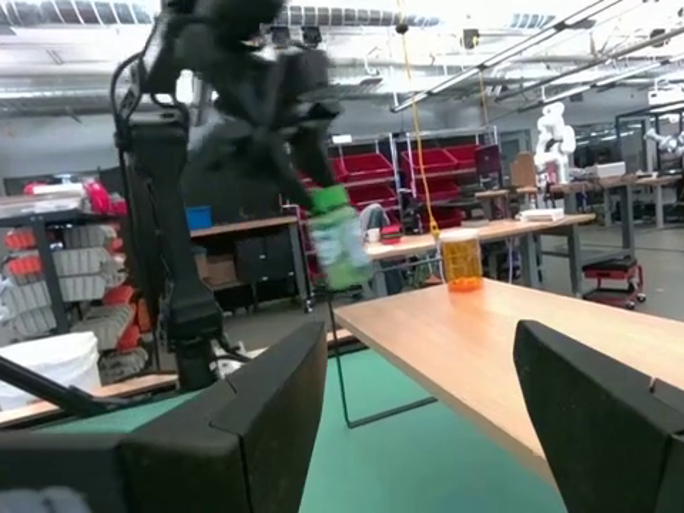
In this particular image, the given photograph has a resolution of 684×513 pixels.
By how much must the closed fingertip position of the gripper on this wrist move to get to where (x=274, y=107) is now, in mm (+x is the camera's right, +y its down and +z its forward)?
(-82, -160, 333)

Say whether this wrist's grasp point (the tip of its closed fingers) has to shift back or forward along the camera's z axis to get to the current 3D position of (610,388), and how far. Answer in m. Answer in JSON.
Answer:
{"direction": "back", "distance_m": 0.041}

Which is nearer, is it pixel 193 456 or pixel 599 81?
pixel 193 456

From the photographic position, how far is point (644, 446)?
0.059 metres

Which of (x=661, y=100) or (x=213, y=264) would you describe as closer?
(x=213, y=264)

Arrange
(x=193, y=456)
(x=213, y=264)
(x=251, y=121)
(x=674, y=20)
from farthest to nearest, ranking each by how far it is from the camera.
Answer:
(x=674, y=20) → (x=213, y=264) → (x=251, y=121) → (x=193, y=456)

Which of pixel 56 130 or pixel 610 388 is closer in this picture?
pixel 610 388

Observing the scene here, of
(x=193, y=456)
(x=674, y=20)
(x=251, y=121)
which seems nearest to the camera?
(x=193, y=456)

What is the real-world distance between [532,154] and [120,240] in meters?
3.057

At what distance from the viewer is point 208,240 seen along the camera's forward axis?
13.309 feet

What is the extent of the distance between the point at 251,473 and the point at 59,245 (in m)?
2.934

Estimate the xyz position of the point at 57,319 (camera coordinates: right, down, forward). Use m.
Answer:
(-1.443, 0.324, 2.440)

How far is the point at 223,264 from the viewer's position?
13.454ft

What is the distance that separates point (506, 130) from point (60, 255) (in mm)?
4621

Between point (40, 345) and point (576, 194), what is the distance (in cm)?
355.9

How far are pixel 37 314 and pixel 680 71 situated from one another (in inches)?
256.74

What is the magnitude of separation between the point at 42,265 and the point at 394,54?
3.925m

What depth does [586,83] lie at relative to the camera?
5132mm

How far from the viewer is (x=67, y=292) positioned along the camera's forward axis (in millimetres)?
2514

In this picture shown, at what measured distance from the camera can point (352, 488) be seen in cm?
43.1

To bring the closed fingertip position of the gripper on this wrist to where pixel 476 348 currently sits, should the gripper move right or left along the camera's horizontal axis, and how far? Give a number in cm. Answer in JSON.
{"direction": "right", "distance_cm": 8.3}

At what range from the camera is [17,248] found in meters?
2.379

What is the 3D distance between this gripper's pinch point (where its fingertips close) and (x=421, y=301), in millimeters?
397

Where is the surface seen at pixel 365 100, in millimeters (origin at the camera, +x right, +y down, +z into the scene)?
(268, -1718, 5067)

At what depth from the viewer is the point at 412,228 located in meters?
3.456

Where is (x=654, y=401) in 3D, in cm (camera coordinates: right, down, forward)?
(4.5, 2.1, 6.3)

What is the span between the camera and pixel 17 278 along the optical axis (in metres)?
2.379
